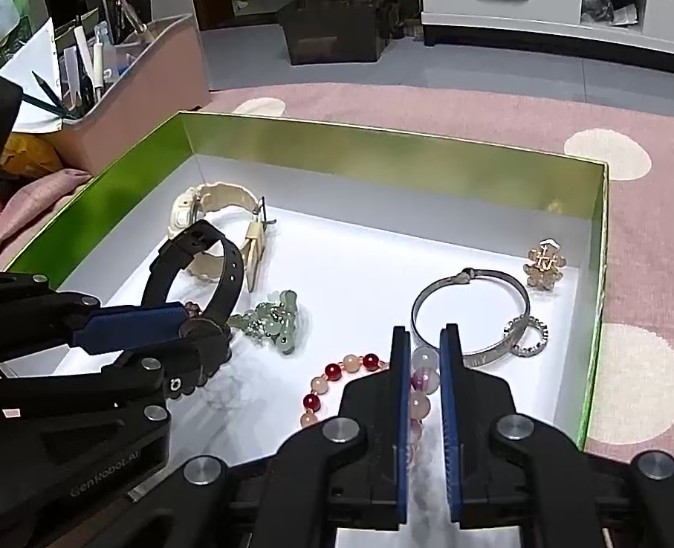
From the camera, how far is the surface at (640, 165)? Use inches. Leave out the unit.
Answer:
11.1
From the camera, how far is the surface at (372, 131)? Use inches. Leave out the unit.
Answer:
9.1
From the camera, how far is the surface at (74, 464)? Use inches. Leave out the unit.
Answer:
3.6
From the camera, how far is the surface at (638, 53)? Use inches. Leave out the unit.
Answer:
49.7
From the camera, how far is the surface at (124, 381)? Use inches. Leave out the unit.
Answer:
5.2
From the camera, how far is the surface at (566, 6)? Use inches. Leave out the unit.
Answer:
49.4
